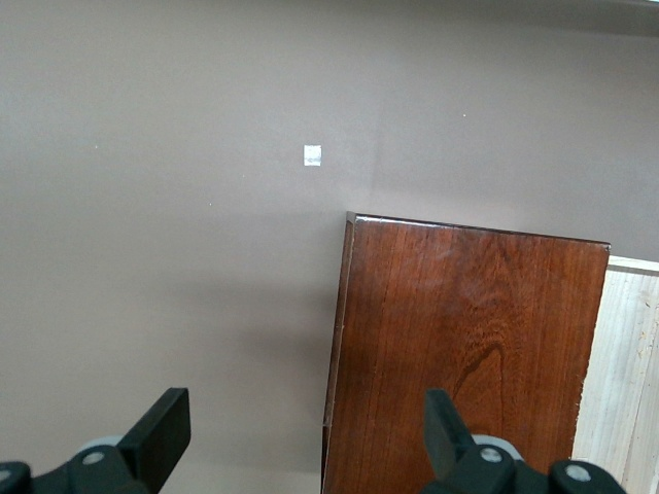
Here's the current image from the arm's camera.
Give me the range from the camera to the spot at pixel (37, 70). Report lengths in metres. 0.559 m
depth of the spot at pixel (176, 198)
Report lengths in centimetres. 58.5 cm
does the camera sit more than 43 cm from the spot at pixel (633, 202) yes
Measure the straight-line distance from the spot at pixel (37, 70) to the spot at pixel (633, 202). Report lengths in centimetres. 89.2 cm
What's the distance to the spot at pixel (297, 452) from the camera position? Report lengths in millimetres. 632 mm
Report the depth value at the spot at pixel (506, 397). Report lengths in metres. 0.408 m
